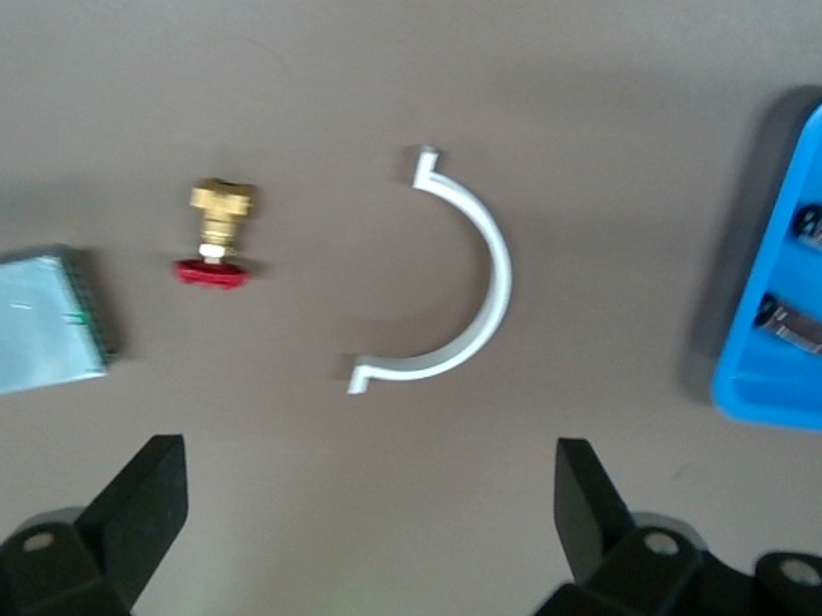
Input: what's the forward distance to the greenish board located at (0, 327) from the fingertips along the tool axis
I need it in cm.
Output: roughly 28.7 cm
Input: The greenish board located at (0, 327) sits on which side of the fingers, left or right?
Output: left
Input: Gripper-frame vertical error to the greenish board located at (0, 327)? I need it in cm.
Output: down by 3.1 cm
